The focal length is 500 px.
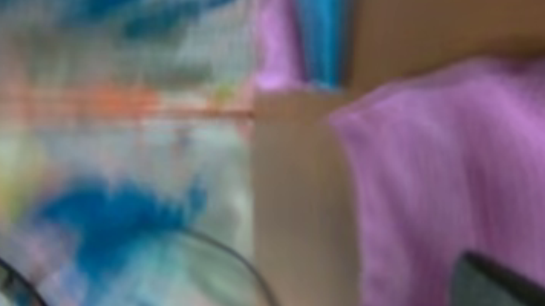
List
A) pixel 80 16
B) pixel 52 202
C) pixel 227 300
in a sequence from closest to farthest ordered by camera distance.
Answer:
pixel 80 16 → pixel 52 202 → pixel 227 300

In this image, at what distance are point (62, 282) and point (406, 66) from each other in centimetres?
127.8

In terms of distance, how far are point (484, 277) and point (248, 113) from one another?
1.26 metres

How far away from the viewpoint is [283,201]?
2.566ft

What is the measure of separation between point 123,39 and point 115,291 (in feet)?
2.31

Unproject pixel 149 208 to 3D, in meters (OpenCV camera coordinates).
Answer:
(-0.342, 0.154, 1.362)

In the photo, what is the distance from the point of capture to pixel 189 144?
134.4 cm

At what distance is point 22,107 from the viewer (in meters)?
1.25

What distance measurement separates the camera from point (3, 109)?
48.80 inches

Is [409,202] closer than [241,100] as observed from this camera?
Yes

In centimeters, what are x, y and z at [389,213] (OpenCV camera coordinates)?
(8.5, 4.4, 39.2)

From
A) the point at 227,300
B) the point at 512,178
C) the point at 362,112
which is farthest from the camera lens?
the point at 227,300

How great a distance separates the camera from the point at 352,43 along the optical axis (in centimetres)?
46.1

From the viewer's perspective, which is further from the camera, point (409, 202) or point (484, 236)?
point (409, 202)

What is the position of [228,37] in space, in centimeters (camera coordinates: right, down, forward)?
(-11.7, -30.7, 129.6)

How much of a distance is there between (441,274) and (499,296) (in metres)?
0.25

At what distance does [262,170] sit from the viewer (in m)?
0.97

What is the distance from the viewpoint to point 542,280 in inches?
9.37

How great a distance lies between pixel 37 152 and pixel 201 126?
0.45 meters

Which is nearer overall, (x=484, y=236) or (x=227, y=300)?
(x=484, y=236)

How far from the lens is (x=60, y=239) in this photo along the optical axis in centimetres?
133.3

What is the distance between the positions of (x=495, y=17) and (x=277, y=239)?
0.62 m

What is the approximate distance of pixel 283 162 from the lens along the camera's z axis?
0.78 m
